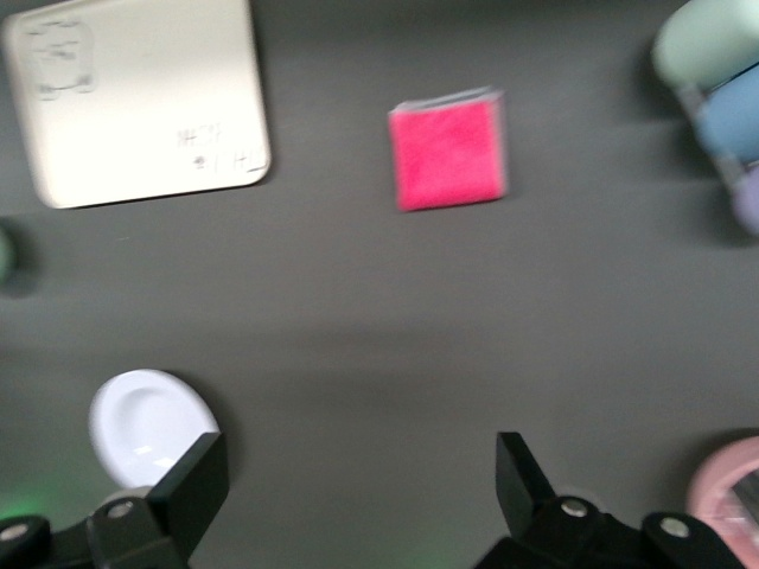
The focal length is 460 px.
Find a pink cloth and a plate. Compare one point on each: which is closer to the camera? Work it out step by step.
Pink cloth: at (446, 139), depth ≈ 51.5 cm
Plate: at (148, 415), depth ≈ 72.2 cm
Comparison: 51.5 < 72.2
Closer to the camera: pink cloth
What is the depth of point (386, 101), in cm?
54.0
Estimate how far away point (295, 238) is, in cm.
60.5
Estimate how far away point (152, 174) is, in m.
0.638
